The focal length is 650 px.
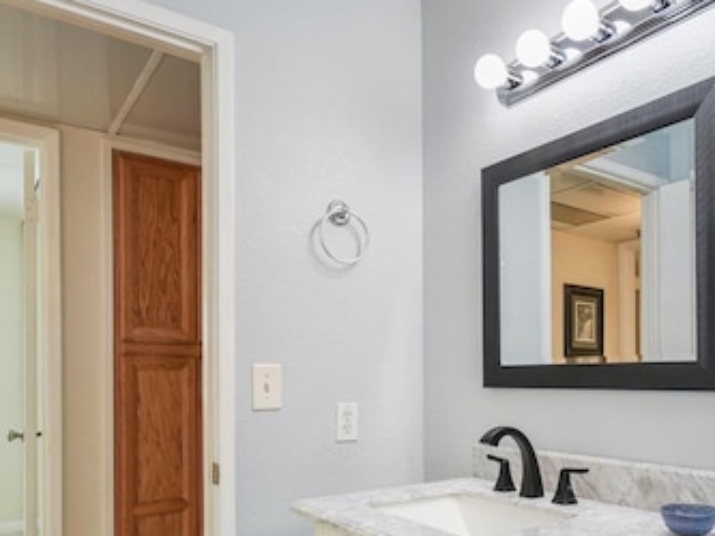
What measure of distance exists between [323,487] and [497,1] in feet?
4.89

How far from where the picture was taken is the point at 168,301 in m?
2.84

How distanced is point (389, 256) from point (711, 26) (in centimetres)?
110

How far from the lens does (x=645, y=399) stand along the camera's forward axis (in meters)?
1.34

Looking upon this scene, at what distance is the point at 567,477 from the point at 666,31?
3.37 feet

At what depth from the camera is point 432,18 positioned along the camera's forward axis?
2.17 metres

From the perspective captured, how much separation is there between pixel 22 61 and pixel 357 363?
1414 millimetres

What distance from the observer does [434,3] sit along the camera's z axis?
2.17 metres

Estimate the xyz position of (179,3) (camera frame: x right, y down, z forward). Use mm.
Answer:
(-432, -663, 1819)

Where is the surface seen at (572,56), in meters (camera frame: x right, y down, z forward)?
(0.53, -0.51, 1.56)

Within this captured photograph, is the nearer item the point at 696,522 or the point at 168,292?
the point at 696,522

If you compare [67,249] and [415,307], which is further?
[67,249]

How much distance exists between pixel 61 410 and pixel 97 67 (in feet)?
4.05

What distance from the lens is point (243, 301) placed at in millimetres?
1798

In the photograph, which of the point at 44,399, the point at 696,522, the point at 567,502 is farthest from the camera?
the point at 44,399

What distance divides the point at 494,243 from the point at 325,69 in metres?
0.72

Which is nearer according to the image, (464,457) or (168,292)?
(464,457)

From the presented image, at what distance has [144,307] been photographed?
2.79 metres

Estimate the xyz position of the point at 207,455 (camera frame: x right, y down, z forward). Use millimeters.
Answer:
(-389, 507, 1773)

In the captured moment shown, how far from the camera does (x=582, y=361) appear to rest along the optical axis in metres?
1.51

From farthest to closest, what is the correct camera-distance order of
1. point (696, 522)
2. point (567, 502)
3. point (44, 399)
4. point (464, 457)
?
point (44, 399) > point (464, 457) > point (567, 502) > point (696, 522)

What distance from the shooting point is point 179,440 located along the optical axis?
9.15ft

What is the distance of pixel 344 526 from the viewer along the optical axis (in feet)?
4.36
